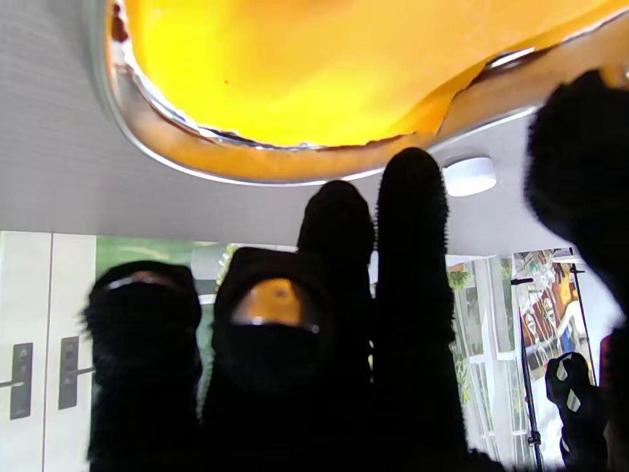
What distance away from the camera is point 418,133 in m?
0.166

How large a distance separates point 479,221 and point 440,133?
1.129ft

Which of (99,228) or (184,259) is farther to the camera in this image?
(184,259)

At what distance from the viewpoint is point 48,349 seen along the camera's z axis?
1.165 ft

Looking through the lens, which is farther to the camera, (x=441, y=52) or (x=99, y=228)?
(x=99, y=228)

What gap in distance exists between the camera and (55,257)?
366mm

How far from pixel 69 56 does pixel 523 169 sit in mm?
266

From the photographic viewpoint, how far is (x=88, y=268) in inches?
15.27

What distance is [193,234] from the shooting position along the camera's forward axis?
0.419 m

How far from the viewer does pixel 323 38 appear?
11.0cm

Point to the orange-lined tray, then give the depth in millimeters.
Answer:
[261, 164], 178 millimeters

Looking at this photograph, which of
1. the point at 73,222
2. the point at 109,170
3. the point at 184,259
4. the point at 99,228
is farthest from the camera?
the point at 184,259

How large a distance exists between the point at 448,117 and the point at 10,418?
1.485ft

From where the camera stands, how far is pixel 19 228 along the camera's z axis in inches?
12.89

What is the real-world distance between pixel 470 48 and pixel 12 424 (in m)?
0.472

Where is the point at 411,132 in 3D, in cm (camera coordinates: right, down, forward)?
(4.5, -4.8, 16.9)

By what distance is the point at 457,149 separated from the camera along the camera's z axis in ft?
0.676

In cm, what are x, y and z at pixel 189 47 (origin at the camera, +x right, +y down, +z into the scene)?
(-3.8, -5.7, 10.6)
